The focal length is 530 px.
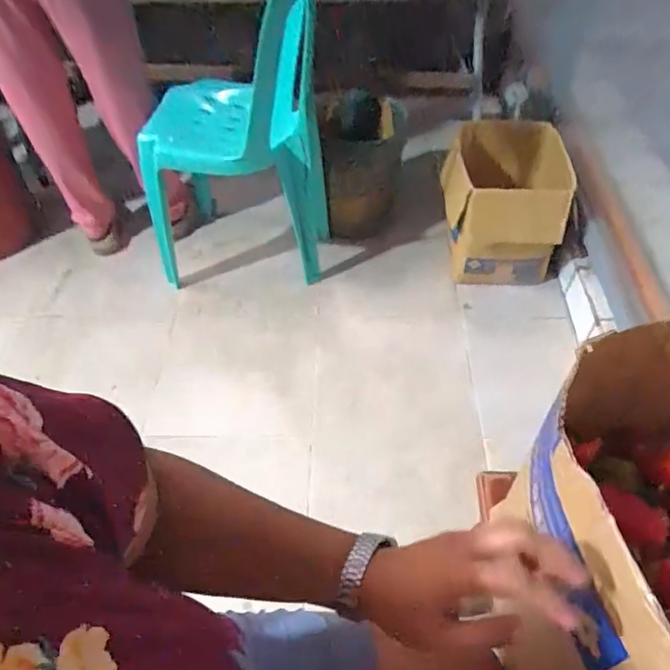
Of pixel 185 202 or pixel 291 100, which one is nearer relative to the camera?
pixel 291 100

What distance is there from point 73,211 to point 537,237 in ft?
4.27

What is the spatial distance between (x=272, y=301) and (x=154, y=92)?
2.005 feet

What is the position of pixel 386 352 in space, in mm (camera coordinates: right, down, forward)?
(152, 57, 1572)

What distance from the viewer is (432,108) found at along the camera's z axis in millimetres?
2133

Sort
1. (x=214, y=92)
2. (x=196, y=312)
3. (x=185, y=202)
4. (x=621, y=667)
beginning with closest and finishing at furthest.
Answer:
(x=621, y=667)
(x=214, y=92)
(x=196, y=312)
(x=185, y=202)

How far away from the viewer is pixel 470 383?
5.067 feet

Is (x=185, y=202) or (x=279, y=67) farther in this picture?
(x=185, y=202)

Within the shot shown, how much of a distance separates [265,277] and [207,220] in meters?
0.40

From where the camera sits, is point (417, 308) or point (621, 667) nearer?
point (621, 667)

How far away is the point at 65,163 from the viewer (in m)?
1.65

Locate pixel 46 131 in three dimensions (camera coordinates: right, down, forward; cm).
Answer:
(-79.1, -54.5, 158.7)

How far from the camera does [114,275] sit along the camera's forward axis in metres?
1.60

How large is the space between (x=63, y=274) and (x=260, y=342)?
0.59 metres

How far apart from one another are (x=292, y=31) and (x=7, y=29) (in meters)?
0.68

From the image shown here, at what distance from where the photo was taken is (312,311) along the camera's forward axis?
158.9cm

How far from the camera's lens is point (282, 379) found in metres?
1.57

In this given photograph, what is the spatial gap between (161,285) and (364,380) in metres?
0.66

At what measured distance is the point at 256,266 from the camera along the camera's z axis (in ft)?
5.19

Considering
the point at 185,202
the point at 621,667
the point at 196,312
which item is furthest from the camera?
the point at 185,202

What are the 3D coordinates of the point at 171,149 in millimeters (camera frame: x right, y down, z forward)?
(-364, -403, 1275)

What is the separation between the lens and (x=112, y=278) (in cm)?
159.9

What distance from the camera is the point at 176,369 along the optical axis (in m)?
1.58
